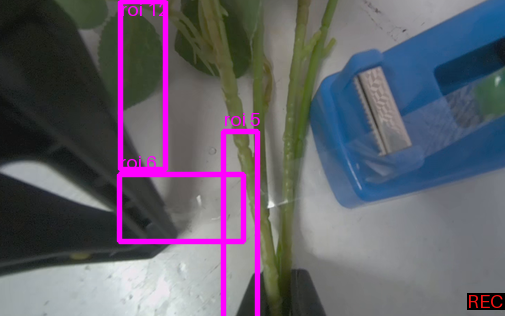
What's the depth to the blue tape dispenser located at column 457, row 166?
~75 millimeters
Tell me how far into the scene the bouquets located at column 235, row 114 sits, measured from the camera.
~104 millimeters
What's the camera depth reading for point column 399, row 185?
~79 millimeters
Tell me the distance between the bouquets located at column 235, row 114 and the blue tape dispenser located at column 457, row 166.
~81 millimeters
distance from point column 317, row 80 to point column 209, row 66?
~53 millimeters
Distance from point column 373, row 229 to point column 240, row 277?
~60 millimeters
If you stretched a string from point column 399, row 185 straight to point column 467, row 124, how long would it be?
~27 millimeters
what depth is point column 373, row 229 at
~104 millimeters
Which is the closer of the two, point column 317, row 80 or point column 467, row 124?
point column 467, row 124
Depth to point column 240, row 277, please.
~100 millimeters
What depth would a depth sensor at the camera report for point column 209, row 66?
~111 millimeters
